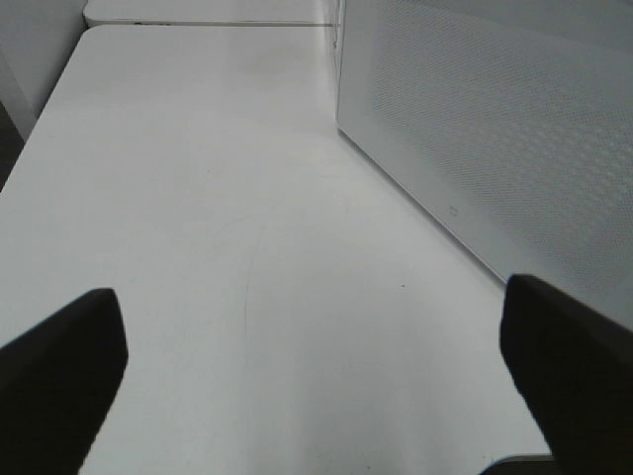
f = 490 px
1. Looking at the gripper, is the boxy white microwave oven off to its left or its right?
right
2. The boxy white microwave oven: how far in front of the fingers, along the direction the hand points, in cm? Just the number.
24.9
